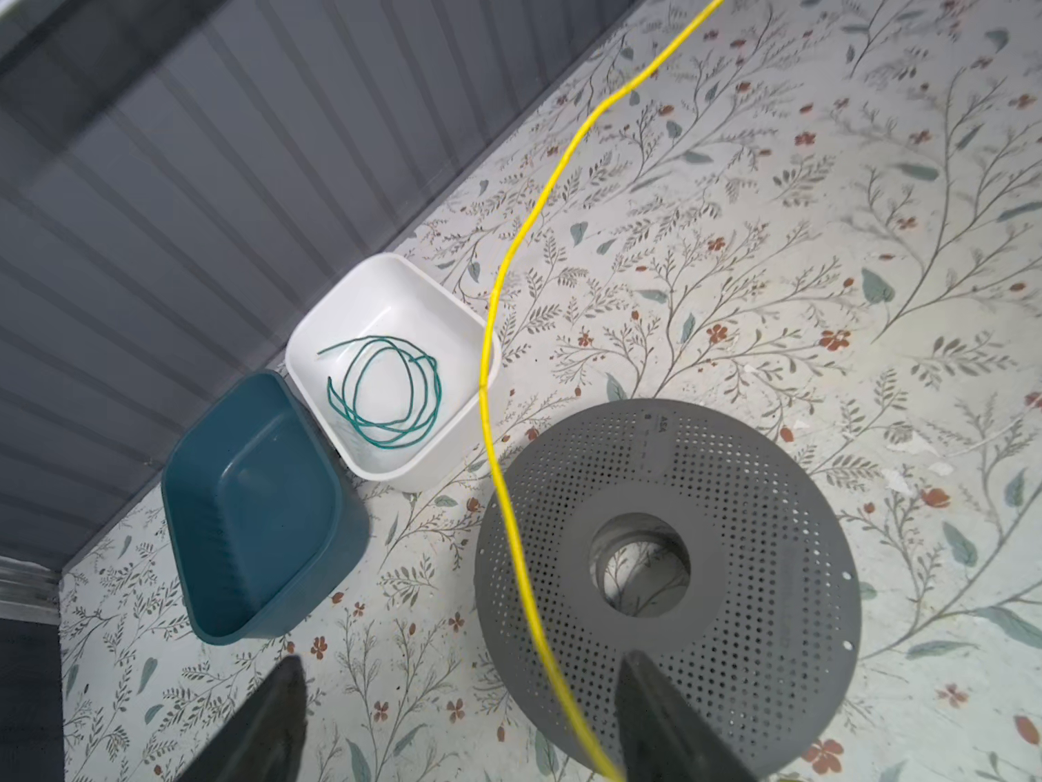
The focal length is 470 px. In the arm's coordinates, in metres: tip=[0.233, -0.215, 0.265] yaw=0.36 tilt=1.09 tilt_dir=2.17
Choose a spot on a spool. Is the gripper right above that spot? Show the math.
Spool: pixel (729, 573)
Spot straight below the gripper: (626, 716)
Gap right in the image ≈ 0.072 m
Gap up in the image ≈ 0.057 m
Image right, in the arm's axes = (cos(yaw), sin(yaw)) = (cos(0.36), sin(0.36)) = (0.936, 0.352)
Image up, in the arm's axes = (-sin(yaw), cos(yaw)) = (-0.352, 0.936)
Move = gap right * image right + gap up * image up = 0.072 * (0.936, 0.352) + 0.057 * (-0.352, 0.936) = (0.047, 0.079) m
Goal = tip + move = (0.233, -0.215) + (0.047, 0.079) = (0.280, -0.136) m
Length of the move = sqrt(0.047^2 + 0.079^2) = 0.092 m
Lined up (within 0.02 m)? 0.092 >= 0.02, so no
